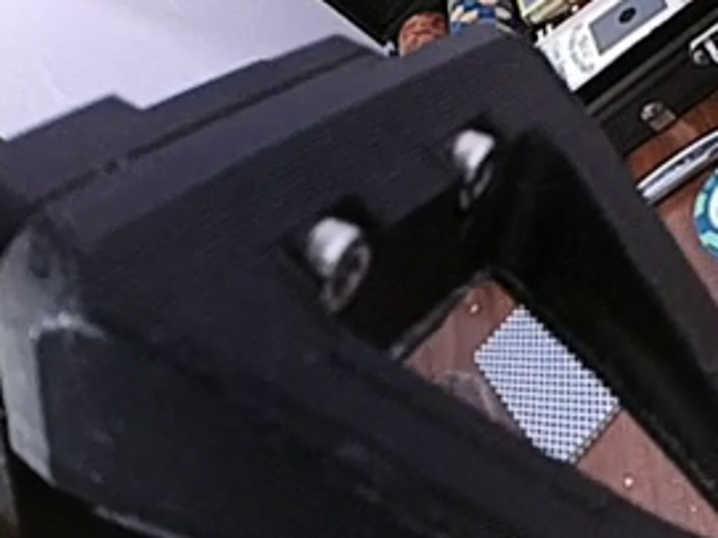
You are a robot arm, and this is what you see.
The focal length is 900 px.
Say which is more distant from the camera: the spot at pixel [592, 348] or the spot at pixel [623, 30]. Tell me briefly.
The more distant is the spot at pixel [623, 30].

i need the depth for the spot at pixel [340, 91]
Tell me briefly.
About 7.7 cm from the camera.

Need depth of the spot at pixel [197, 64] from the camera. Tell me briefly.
Its depth is about 64.1 cm.

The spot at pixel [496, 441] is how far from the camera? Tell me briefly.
6.3 cm.

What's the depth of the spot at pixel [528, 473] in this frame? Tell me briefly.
Around 6.2 cm.

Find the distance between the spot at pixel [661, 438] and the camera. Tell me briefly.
The camera is 8.2 cm from the spot at pixel [661, 438].

